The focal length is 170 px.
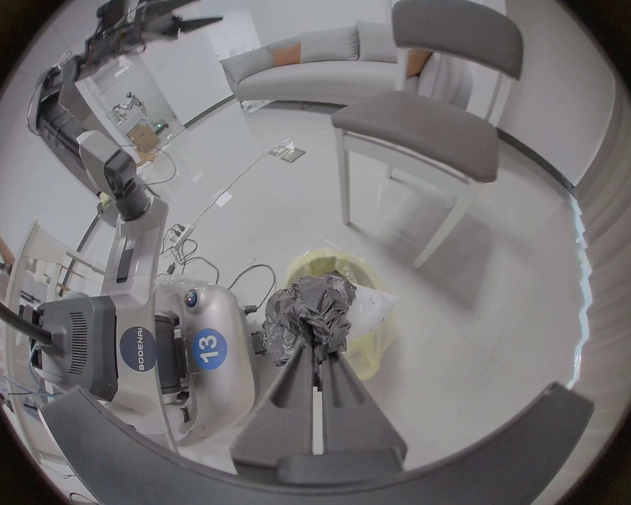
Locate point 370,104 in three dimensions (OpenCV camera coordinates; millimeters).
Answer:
(143, -381, 350)

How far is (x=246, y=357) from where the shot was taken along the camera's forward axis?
353 mm

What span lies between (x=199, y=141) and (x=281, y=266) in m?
2.152

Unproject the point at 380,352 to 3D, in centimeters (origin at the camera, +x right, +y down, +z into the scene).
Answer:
(12.9, 19.8, 30.3)

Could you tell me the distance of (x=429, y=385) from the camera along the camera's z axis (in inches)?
15.85

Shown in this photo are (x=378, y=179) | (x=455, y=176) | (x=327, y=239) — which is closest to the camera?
(x=455, y=176)

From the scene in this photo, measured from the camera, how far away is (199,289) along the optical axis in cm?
41.2

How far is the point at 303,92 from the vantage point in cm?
117.5

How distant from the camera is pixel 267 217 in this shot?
2.707ft

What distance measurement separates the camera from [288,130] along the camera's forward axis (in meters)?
1.242

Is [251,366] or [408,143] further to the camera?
[251,366]

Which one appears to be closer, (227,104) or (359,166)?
(359,166)

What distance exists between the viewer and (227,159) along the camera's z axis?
120.7 centimetres

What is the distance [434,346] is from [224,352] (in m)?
0.619

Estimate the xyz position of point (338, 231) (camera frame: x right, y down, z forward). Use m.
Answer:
(0.096, -0.088, 0.717)

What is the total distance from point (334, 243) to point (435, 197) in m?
0.552

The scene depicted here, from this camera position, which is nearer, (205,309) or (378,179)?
(205,309)

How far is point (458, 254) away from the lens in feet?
1.877

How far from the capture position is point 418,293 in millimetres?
545

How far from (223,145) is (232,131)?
294mm

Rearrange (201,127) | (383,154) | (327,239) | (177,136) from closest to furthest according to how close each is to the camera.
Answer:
(383,154)
(327,239)
(201,127)
(177,136)

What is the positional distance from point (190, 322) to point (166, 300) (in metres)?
0.155

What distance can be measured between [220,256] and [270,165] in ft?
2.173
